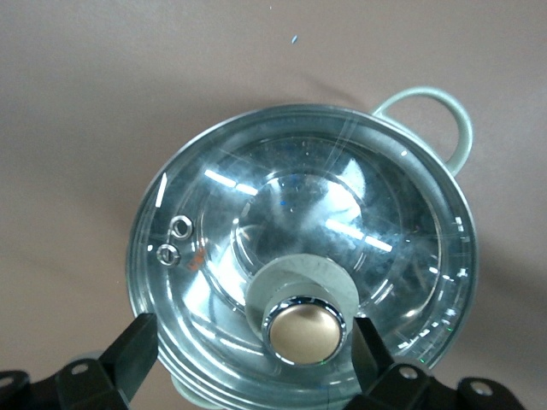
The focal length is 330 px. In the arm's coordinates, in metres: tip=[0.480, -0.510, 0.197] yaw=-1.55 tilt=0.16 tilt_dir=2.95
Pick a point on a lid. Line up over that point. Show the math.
Lid: at (304, 183)
Spot straight below the gripper: (258, 310)
Offset right in the image ≈ 0.031 m
Offset up in the image ≈ 0.052 m
Image right, in the arm's axes = (cos(yaw), sin(yaw)) = (cos(-1.55), sin(-1.55)) = (0.021, -1.000)
Image up, in the arm's axes = (-sin(yaw), cos(yaw)) = (1.000, 0.021)
Move = offset right × image right + offset up × image up = 0.031 × (0.021, -1.000) + 0.052 × (1.000, 0.021) = (0.053, -0.030) m
New position = tip + move = (0.480, -0.510) + (0.053, -0.030) = (0.533, -0.540) m
Distance to move = √(0.053² + (-0.030)²) = 0.061 m
Lined up before moving (within 0.02 m)? 0.061 ≥ 0.02, so no
